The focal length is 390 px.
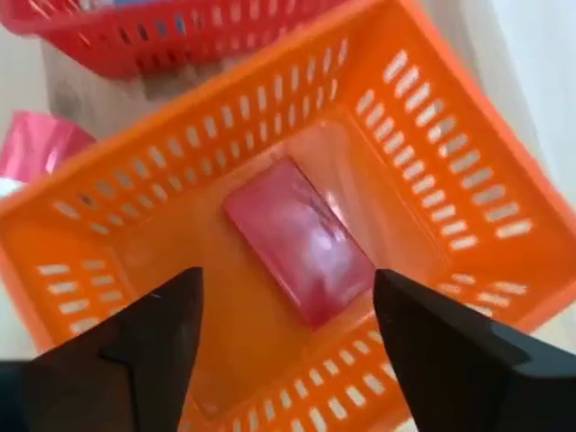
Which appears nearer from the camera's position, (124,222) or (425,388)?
(425,388)

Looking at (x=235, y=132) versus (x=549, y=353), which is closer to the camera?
(x=549, y=353)

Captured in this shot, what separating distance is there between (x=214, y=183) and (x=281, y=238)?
1.66 inches

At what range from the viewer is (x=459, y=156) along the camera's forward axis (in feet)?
0.479

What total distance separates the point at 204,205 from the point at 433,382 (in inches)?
4.63

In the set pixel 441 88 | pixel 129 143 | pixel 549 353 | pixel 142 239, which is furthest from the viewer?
pixel 142 239

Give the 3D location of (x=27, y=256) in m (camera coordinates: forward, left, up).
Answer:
(0.111, 0.079, -0.012)

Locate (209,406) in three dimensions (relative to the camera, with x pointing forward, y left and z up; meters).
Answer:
(0.157, 0.032, -0.078)

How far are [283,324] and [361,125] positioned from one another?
0.311ft

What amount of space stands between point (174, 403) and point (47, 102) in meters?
0.156

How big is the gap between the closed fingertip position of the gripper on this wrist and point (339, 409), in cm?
4.9

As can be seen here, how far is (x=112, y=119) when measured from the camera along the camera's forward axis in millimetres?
173

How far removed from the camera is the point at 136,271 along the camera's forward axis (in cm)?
16.3

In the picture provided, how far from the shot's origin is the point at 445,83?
13.4 cm

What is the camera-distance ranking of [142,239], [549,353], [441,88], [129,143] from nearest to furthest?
[549,353]
[129,143]
[441,88]
[142,239]

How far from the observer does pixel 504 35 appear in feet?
0.658

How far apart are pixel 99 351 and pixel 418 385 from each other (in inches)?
2.56

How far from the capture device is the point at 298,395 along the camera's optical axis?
14.8cm

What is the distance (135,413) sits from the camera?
0.196 ft

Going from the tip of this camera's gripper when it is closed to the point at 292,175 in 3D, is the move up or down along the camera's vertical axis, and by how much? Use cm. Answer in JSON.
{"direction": "up", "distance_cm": 3.5}

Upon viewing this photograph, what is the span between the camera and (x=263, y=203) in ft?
0.512

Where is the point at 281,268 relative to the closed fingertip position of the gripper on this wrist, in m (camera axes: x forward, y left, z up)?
(0.042, 0.003, -0.001)

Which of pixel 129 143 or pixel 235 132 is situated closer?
pixel 129 143

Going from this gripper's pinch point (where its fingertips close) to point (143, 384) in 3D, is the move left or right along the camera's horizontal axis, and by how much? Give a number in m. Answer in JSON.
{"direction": "left", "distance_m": 0.025}

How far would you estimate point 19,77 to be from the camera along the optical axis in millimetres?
171

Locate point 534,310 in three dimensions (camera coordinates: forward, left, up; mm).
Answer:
(121, -72, -28)

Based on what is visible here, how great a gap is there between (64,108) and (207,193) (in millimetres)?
78
